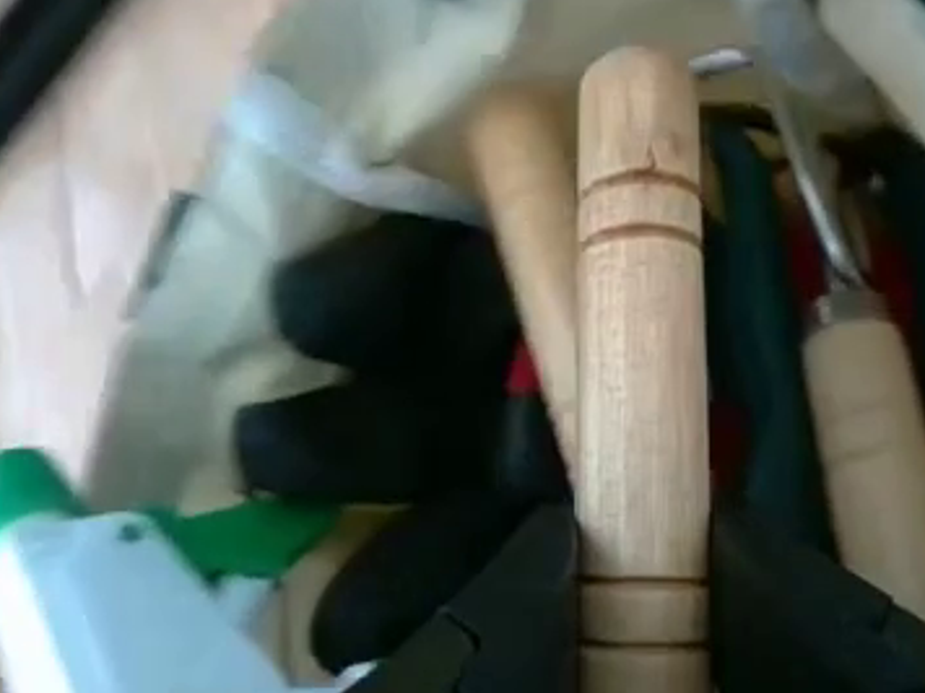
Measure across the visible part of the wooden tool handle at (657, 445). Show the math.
Physical size ≈ 1.6 cm
Opposite edges: (578, 445), (708, 445)
Apparent size = 708 - 578 = 130 px
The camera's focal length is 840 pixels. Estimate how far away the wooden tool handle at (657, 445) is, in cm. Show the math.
Depth = focal length * physical size / apparent size = 840 * 1.6 / 130 = 10.3 cm
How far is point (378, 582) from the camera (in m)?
0.15
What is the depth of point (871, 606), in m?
0.07
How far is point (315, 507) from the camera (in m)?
0.17
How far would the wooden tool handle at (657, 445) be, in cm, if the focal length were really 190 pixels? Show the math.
Depth = focal length * physical size / apparent size = 190 * 1.6 / 130 = 2.3 cm
